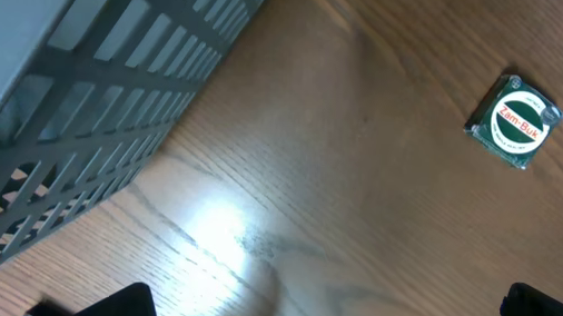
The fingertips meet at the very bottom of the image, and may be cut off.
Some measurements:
To aim at the grey basket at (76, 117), must I shift up or down in what my camera sees? Up
what sideways move puts the gripper in line with the grey basket in millimetres? Left by 102 millimeters
